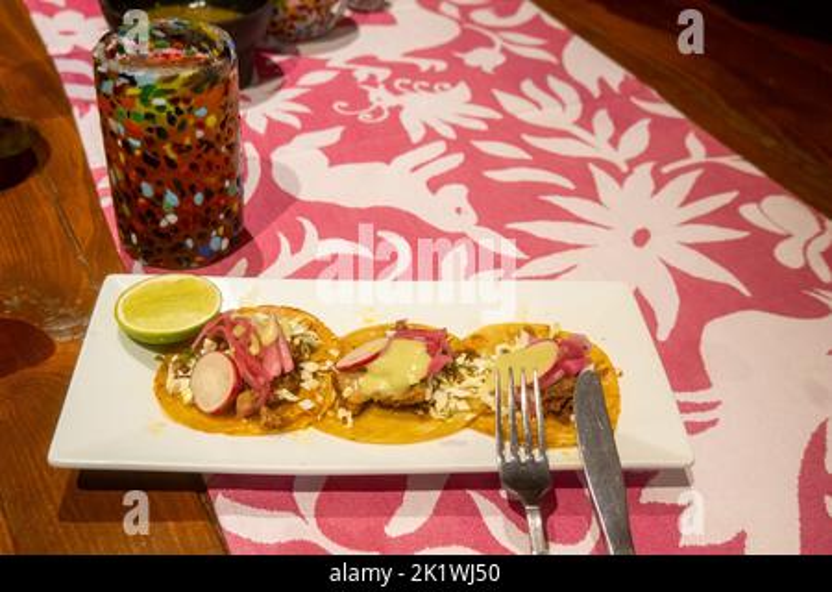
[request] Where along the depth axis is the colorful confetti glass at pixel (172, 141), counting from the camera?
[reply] 80.0 centimeters
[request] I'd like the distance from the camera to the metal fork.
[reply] 69.6 centimeters
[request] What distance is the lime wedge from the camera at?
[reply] 76.7 centimeters
